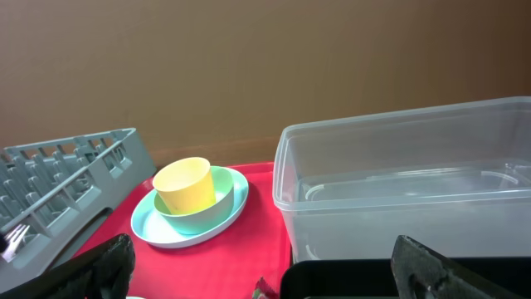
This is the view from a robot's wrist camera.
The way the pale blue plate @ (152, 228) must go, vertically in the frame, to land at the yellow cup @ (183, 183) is up.
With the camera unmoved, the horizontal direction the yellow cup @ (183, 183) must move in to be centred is right.
